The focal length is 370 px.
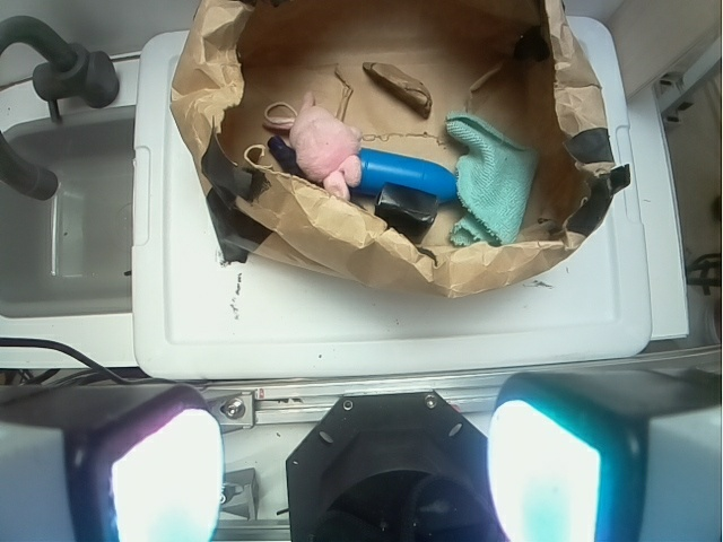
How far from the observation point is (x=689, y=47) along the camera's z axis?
0.226 m

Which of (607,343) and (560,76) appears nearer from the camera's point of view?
(560,76)

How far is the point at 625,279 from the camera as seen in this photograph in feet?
0.944

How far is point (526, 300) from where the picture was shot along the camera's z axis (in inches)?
11.27

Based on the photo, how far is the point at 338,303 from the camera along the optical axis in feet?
0.943

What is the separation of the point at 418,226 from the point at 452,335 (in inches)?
3.53

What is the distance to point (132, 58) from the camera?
0.312m

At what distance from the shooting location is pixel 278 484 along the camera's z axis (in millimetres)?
275

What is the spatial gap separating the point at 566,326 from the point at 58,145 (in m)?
0.451

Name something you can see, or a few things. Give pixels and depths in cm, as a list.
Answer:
- wood chip (398, 86): 28.8 cm

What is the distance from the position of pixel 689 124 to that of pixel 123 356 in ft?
1.713

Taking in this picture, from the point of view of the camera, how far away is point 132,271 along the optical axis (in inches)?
11.51

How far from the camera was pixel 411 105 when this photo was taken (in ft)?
0.983

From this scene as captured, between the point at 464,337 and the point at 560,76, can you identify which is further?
the point at 464,337

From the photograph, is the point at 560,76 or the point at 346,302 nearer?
the point at 560,76

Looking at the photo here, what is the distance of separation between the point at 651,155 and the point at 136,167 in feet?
1.427

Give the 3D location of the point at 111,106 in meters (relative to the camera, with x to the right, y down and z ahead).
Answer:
(-0.201, -0.147, 0.307)

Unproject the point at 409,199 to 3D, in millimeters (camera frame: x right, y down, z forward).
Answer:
(45, -53, 256)
